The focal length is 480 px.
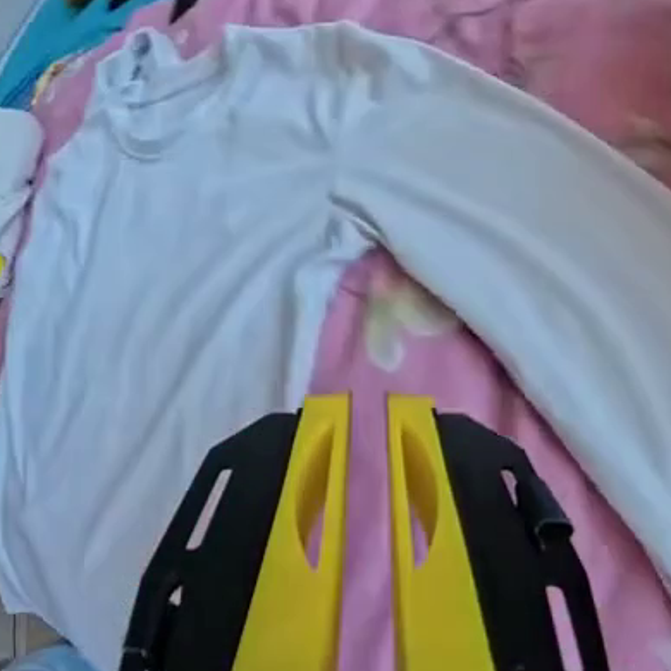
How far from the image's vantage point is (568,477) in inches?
8.60

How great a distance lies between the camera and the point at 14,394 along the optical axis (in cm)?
55.7

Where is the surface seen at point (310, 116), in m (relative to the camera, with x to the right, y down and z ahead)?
(-0.023, -0.188, 0.398)

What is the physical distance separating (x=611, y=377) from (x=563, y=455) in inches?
1.85

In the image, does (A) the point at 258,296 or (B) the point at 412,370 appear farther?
(A) the point at 258,296

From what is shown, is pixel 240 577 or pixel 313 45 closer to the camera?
pixel 240 577

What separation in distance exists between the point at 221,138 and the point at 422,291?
290mm

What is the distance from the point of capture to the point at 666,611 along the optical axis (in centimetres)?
17.4

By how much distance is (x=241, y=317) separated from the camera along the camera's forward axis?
36.6 centimetres

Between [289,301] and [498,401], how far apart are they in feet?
0.537

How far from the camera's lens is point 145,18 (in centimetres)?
70.5

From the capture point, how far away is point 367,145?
354mm

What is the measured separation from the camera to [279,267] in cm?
36.2

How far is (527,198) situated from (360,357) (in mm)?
141

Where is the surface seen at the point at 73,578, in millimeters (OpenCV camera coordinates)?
(-260, 227, 395)

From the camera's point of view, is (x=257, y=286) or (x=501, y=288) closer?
(x=501, y=288)

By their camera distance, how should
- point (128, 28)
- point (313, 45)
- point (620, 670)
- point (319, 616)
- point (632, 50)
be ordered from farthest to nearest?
point (128, 28), point (313, 45), point (632, 50), point (620, 670), point (319, 616)

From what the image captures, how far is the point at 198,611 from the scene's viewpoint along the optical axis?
2.52 inches

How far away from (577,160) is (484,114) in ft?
0.249

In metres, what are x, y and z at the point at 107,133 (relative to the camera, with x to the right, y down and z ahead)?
(-0.316, -0.287, 0.615)

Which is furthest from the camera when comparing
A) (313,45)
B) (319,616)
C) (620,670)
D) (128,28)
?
(128,28)

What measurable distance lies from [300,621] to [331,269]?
285 mm

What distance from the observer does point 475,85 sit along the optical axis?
1.050 ft
